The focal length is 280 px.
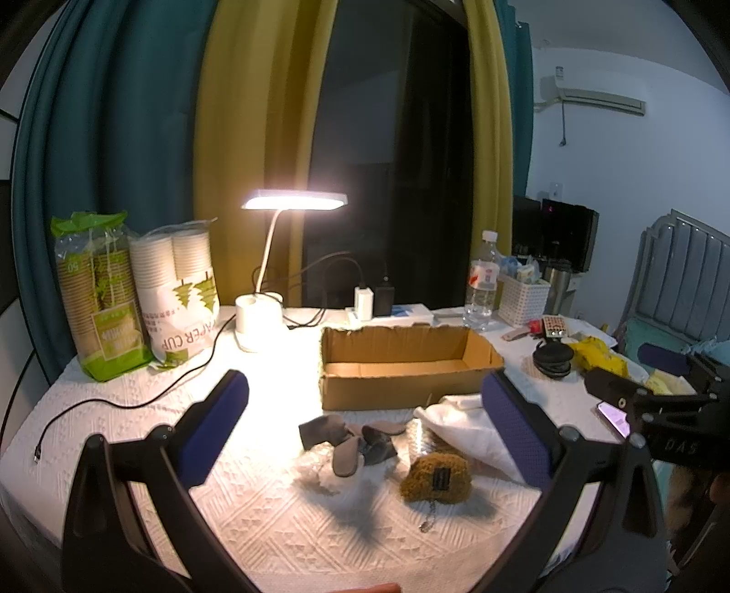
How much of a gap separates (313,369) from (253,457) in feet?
0.632

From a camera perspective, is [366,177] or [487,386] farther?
[366,177]

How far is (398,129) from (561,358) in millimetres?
1010

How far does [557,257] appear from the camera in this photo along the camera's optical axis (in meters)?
1.601

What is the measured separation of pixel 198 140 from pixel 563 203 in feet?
6.951

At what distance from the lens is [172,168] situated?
484mm

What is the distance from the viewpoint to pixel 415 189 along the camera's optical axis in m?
1.113

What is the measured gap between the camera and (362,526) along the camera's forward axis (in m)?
0.196

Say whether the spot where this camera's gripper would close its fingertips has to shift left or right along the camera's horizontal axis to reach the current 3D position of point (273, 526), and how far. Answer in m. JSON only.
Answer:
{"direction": "left", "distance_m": 0.082}

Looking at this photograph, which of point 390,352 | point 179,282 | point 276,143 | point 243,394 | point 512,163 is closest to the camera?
point 243,394

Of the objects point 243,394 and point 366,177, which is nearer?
point 243,394

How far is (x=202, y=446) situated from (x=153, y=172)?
659 mm

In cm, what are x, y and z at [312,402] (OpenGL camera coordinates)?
(-7.0, -15.0, -36.7)

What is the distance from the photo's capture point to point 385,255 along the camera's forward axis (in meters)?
1.126

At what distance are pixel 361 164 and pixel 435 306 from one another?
73.5 centimetres

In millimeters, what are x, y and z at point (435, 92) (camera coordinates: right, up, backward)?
(340, 949, -1027)

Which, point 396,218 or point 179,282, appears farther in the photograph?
point 396,218

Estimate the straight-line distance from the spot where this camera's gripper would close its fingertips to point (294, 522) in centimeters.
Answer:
20.0

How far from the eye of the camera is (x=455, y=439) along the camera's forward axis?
0.257 meters

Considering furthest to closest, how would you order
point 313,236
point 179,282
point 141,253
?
point 313,236 → point 179,282 → point 141,253

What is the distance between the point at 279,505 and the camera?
0.208m

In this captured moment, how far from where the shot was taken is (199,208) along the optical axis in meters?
0.533

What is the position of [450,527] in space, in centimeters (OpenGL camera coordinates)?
(8.5, -22.6, -19.2)

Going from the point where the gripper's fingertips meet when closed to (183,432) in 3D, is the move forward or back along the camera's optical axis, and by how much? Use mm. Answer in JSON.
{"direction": "back", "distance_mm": 66}

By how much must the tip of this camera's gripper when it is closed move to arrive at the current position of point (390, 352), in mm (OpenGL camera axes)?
(47, -62, -331)

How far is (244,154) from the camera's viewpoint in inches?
20.04

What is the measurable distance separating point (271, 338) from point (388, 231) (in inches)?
29.25
